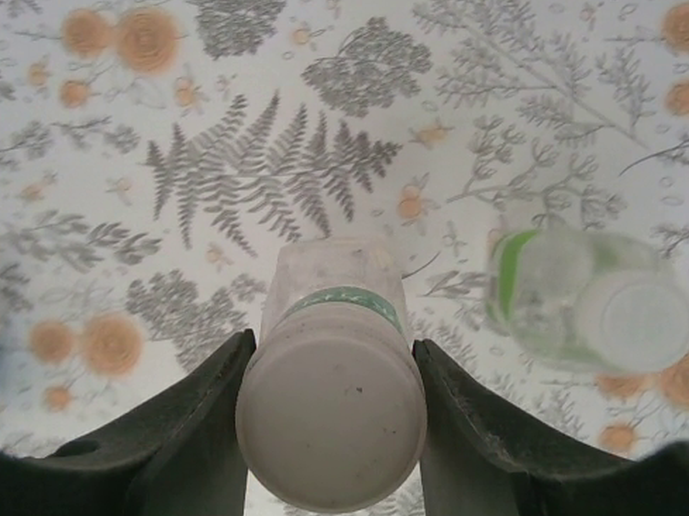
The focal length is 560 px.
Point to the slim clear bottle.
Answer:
[337,292]

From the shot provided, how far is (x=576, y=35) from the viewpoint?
0.32m

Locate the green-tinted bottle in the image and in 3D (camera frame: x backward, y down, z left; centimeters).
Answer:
(551, 299), at (-21.9, 1.7, -8.2)

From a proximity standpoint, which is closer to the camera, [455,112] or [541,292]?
[541,292]

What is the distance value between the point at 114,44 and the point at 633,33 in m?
0.31

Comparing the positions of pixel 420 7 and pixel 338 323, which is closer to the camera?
pixel 338 323

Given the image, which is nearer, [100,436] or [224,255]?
[100,436]

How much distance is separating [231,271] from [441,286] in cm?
13.0

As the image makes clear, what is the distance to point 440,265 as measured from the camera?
1.100ft

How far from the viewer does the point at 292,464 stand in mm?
120

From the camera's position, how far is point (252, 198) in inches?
13.58

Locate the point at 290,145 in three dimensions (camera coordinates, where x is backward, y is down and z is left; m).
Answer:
(-0.341, -0.068, 0.033)

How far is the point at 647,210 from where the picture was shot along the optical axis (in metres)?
0.32

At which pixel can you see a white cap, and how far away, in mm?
[330,419], 118 mm

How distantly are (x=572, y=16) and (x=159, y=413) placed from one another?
0.33 meters

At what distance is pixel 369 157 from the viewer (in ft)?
1.10

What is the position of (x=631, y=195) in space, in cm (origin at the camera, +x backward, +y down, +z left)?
(-32.3, -3.6, -16.7)

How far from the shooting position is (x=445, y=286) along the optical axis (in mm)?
335

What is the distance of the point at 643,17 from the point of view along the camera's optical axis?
319 mm

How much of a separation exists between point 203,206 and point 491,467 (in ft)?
1.00
